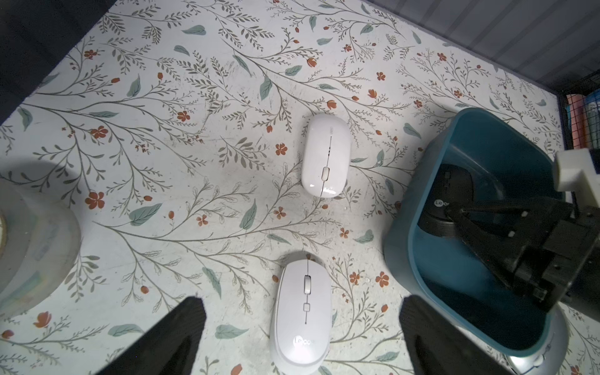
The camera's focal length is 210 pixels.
Measured in 3D, the distance from pixel (115, 111) to pixel (307, 179) is 242 millimeters.
For pixel (541, 87) versus pixel (50, 325), the deeper object is pixel (541, 87).
Comparing pixel (115, 111) with pixel (113, 350), the object at greater depth is pixel (115, 111).
Seen from the camera, pixel (307, 179) lies at a depth of 255 millimeters.
From the viewpoint of this photo, pixel (327, 69) is 327 millimeters away.
In camera coordinates, pixel (359, 110) has a depth of 317 millimeters.
